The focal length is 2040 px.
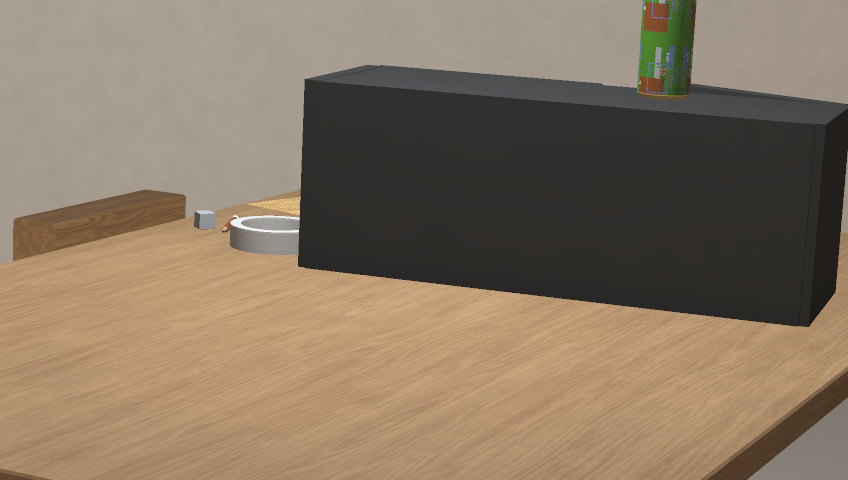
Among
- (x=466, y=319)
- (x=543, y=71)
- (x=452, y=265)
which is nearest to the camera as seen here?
(x=466, y=319)

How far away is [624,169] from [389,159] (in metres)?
0.24

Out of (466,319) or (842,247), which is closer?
(466,319)

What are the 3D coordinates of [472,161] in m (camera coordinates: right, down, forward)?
(0.048, -0.077, 2.007)

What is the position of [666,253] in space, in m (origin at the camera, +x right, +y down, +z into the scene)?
(0.233, 0.013, 1.957)

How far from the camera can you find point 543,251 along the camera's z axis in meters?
2.00

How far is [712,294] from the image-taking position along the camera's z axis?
1.95 meters

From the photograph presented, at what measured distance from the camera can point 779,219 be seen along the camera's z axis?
1915 mm

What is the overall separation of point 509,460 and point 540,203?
0.57m

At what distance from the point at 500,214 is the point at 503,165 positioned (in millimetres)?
49

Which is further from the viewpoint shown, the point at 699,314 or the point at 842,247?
the point at 842,247

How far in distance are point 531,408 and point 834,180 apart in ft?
1.77

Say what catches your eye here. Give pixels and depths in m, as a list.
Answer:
- block (204, 219): 2.265 m

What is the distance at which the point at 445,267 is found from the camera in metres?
2.03

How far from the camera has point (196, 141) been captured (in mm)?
5065

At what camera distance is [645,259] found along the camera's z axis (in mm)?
1964

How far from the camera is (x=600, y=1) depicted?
5.17 m

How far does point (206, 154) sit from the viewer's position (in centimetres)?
507.6
